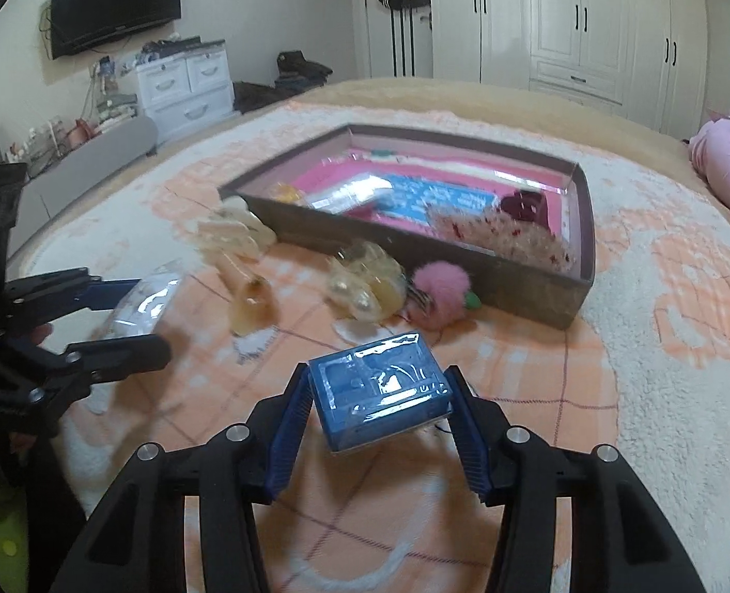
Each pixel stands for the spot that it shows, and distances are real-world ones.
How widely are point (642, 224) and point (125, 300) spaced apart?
1.471 ft

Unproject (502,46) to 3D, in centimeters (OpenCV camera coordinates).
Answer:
(102.7, -192.0, 169.0)

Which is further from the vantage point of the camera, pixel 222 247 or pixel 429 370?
pixel 222 247

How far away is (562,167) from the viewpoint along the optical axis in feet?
0.915

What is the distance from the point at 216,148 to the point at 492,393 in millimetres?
578

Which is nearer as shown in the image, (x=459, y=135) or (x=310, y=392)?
(x=310, y=392)

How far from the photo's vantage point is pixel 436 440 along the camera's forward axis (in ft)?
0.401

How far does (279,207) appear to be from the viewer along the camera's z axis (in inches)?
8.78

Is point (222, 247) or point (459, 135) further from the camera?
point (459, 135)

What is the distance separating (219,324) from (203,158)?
0.419 meters

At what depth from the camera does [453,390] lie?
99 mm

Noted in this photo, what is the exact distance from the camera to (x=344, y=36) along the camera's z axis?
2.398 metres

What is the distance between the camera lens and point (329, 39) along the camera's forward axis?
225.5 cm

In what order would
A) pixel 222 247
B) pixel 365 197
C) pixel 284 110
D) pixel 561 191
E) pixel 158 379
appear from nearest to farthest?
pixel 158 379 → pixel 222 247 → pixel 365 197 → pixel 561 191 → pixel 284 110

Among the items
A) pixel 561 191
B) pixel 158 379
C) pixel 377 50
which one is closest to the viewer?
pixel 158 379

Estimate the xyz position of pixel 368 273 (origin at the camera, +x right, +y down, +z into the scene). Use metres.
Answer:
(0.002, -0.013, 0.176)

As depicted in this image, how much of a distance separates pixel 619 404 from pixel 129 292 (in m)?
0.277

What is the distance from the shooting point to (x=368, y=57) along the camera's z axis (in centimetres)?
264.8

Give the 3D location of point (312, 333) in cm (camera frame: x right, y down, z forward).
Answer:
(-2.9, 2.1, 17.3)

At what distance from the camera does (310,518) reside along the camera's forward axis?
0.324 feet

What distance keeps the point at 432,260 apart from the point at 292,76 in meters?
2.431

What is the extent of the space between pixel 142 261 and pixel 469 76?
8.736ft

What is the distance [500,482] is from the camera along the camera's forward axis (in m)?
0.061
